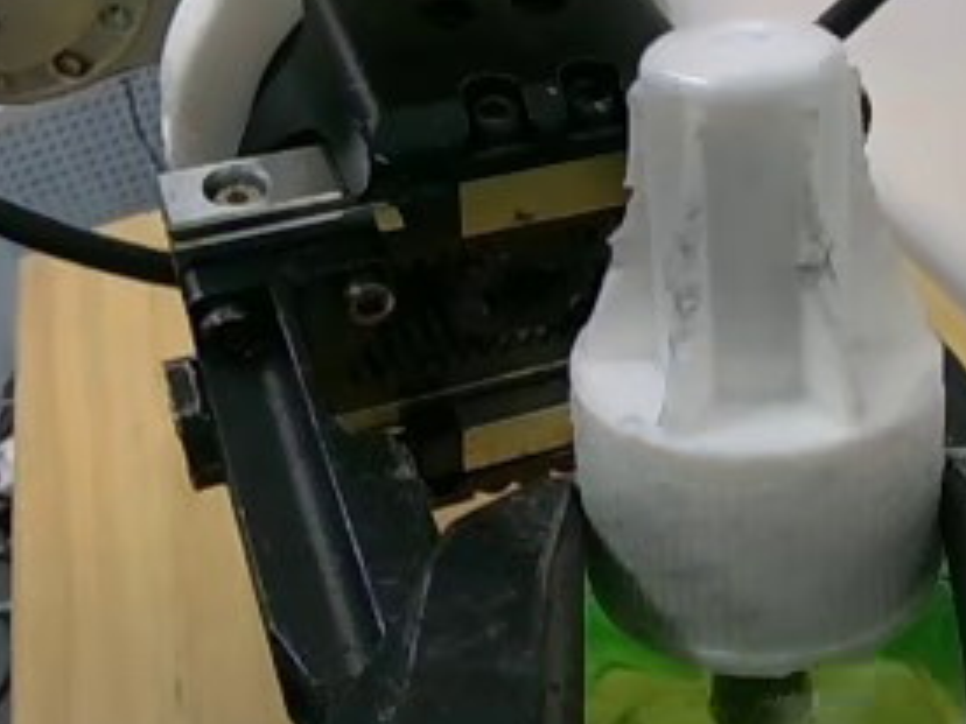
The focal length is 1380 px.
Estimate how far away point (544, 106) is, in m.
0.144
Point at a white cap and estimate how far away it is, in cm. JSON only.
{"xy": [757, 355], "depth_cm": 8.8}
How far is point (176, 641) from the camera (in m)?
0.406
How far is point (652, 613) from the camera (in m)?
0.096
